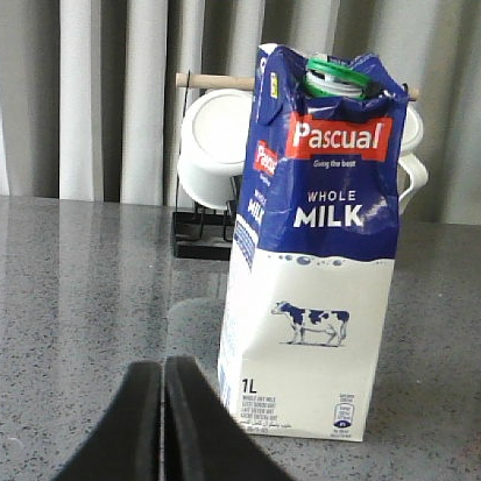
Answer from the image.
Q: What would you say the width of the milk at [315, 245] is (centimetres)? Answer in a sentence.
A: To fit around the milk at [315, 245], the fingers should spread 9.1 cm.
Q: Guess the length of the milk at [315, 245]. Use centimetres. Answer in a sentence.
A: The object referred to as the milk at [315, 245] is roughly 19.3 cm long.
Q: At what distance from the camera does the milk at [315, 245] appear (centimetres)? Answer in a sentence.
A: In camera coordinates, the milk at [315, 245] has a depth of 26.7 cm.
